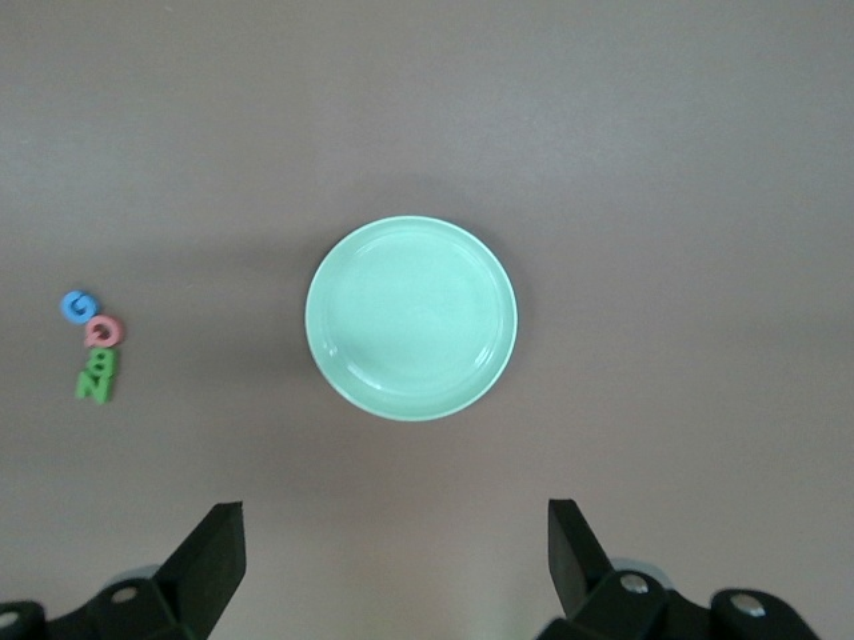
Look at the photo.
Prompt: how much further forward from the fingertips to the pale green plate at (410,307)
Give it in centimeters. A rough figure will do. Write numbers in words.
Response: thirty-four centimetres

